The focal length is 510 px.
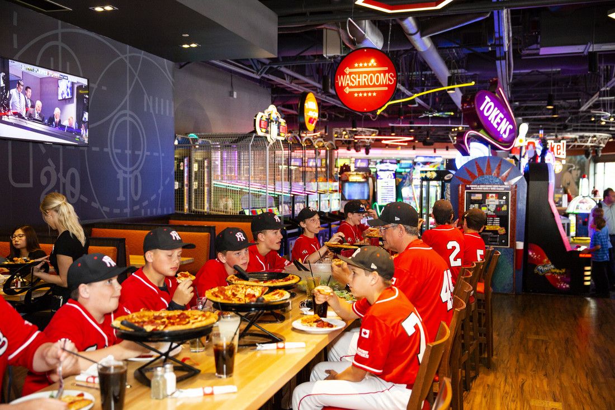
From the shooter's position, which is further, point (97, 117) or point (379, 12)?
point (97, 117)

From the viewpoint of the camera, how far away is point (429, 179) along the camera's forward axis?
12727mm

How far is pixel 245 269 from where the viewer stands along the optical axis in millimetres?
3910

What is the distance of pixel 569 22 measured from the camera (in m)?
9.61

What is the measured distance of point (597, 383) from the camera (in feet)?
16.7

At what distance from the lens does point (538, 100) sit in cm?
2066

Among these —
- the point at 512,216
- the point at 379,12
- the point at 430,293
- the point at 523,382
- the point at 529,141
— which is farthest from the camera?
the point at 529,141

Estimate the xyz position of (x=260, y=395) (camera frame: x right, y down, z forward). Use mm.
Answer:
(-183, 748, 2020)

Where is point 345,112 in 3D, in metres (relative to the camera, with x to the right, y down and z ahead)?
(1.75, -4.22, 23.52)

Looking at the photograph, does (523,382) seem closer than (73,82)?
Yes

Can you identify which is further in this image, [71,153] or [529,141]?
[529,141]

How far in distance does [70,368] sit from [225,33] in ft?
20.1

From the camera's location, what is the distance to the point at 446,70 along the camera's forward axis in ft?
41.8

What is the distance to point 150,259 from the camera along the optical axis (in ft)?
9.74

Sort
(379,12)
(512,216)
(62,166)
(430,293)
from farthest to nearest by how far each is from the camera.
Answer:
(512,216) → (62,166) → (379,12) → (430,293)

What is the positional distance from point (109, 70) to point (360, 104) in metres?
4.07

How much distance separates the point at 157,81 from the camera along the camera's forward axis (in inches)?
364

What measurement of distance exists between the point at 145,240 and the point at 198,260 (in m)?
4.08

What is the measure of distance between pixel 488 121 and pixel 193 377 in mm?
8109

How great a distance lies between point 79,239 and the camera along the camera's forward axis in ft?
15.7

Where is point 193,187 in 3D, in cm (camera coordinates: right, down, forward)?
(-227, -36, 1022)

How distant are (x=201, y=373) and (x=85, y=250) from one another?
3.05 metres

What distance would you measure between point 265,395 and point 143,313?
0.71 metres
